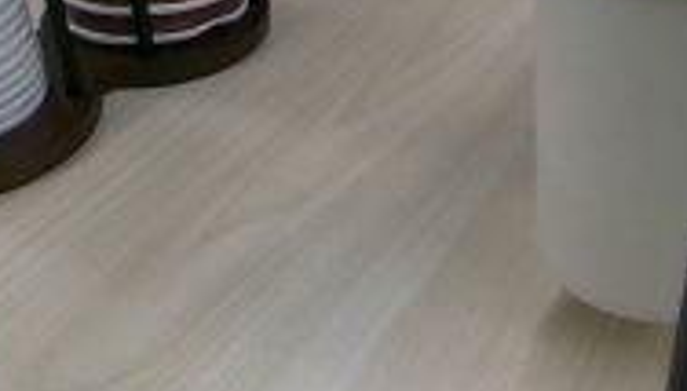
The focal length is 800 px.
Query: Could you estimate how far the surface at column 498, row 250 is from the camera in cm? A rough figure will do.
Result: 26 cm
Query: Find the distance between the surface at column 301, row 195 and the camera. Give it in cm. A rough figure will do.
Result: 28 cm
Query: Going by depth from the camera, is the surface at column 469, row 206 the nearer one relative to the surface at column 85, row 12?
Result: yes
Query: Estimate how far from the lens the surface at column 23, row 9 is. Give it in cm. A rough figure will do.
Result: 28 cm
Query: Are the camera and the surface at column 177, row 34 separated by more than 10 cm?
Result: yes
